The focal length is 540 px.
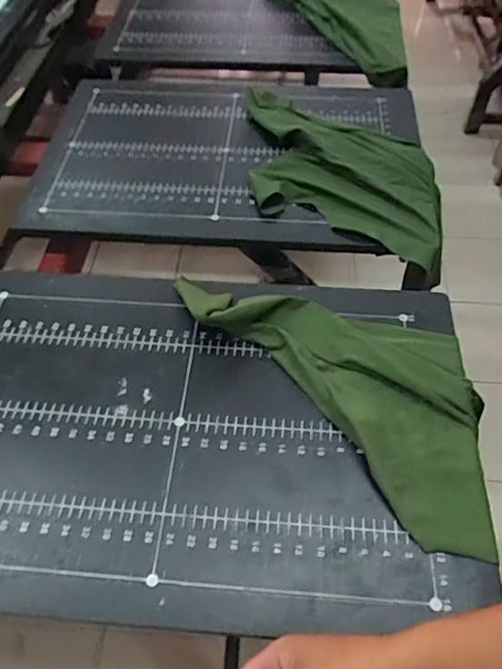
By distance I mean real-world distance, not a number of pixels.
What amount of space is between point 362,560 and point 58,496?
0.294 m

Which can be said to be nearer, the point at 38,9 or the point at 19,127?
the point at 19,127

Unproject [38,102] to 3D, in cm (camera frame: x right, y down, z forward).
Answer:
(-37.3, -40.8, 95.0)

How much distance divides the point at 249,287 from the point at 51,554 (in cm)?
36.1

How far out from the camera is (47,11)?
101.5 centimetres

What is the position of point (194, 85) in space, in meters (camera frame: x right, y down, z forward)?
(-0.097, -0.425, 0.929)

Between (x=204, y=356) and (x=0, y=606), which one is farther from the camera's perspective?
(x=204, y=356)

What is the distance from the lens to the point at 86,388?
23.23 inches

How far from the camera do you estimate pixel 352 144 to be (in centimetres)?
81.5

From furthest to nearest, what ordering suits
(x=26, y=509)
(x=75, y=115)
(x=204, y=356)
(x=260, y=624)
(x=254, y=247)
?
(x=75, y=115) → (x=254, y=247) → (x=204, y=356) → (x=26, y=509) → (x=260, y=624)

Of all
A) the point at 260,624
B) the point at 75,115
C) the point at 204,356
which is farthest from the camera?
the point at 75,115

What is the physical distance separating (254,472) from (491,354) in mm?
1157

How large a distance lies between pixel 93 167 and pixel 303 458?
54.0cm

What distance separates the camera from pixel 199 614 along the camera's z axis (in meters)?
0.461

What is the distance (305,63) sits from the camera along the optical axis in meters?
0.991

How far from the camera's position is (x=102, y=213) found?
2.463 feet

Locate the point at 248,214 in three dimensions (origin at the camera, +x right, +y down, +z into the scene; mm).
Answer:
(-3, -167, 756)

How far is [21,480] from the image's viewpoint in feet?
1.737

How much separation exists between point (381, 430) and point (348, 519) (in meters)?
0.094

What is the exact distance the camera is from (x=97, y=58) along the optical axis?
947 millimetres

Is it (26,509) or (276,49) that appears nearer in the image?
(26,509)

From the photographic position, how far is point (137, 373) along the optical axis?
0.605 m

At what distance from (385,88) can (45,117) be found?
596 millimetres
